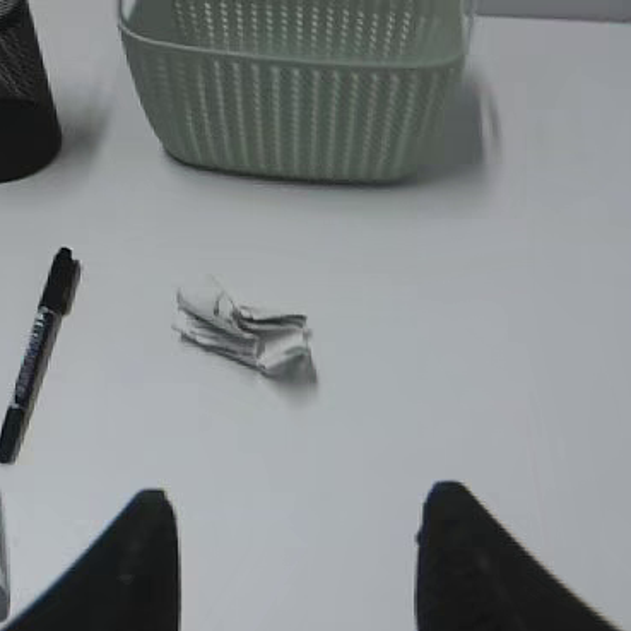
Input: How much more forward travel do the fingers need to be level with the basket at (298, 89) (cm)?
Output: 37.3
